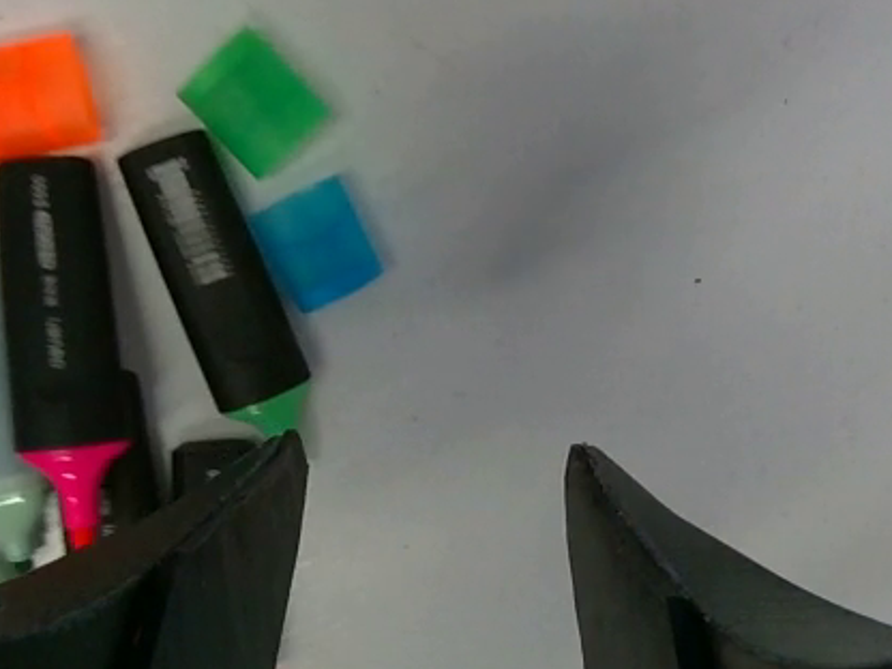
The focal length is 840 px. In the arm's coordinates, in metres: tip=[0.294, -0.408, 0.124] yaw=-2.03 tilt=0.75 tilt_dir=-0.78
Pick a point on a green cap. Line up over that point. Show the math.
Green cap: pixel (251, 99)
Where the gripper would land: (349, 360)
Offset right in the image ≈ -0.027 m
Offset up in the image ≈ 0.072 m
Image right, in the arm's axes = (cos(yaw), sin(yaw)) = (cos(-2.03), sin(-2.03)) = (-0.443, -0.896)
Image up, in the arm's axes = (-sin(yaw), cos(yaw)) = (0.896, -0.443)
Move = offset right × image right + offset up × image up = -0.027 × (-0.443, -0.896) + 0.072 × (0.896, -0.443) = (0.076, -0.008) m
Goal = tip + move = (0.294, -0.408) + (0.076, -0.008) = (0.370, -0.416) m
Distance to move = √(0.076² + (-0.008)²) = 0.076 m
Lined up to begin with (within 0.02 m)? 0.076 ≥ 0.02, so no
